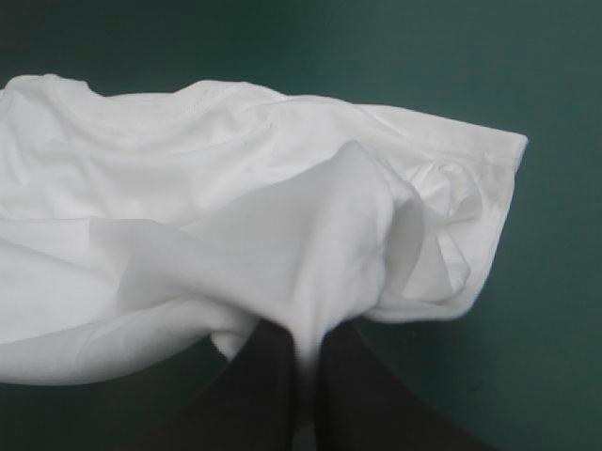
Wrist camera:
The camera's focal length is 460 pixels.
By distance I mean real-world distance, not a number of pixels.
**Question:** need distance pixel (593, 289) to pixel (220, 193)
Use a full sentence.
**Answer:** The segment joining pixel (593, 289) and pixel (220, 193) has a length of 230 millimetres.

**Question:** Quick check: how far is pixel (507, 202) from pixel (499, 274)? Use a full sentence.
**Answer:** The real-world distance between pixel (507, 202) and pixel (499, 274) is approximately 44 millimetres.

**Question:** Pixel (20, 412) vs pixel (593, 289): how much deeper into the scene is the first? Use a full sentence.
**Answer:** In this image, pixel (20, 412) is behind pixel (593, 289) by roughly 64 millimetres.

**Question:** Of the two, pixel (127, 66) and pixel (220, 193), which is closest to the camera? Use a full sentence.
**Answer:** When pixel (127, 66) and pixel (220, 193) are compared by distance to the camera, the closer is pixel (220, 193).

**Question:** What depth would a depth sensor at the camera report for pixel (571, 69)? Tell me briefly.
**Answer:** Looking through the camera, pixel (571, 69) is about 290 millimetres away.

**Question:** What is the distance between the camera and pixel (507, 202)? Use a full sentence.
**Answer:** Seen from the camera, pixel (507, 202) lies at a depth of 282 millimetres.

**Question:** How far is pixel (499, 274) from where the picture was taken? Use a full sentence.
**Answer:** Relative to the camera, pixel (499, 274) sits at a depth of 277 millimetres.

